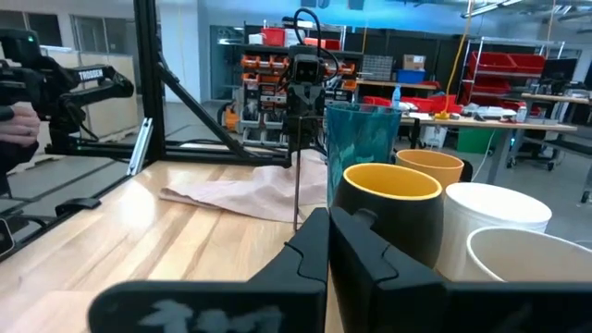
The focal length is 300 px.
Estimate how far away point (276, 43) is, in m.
2.241
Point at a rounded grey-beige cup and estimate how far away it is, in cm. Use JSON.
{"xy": [536, 268], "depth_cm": 19.1}
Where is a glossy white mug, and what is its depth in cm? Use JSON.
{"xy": [496, 217], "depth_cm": 24.6}
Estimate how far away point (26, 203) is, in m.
2.202
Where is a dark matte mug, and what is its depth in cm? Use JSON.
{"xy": [393, 222], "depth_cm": 23.1}
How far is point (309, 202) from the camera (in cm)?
54.7
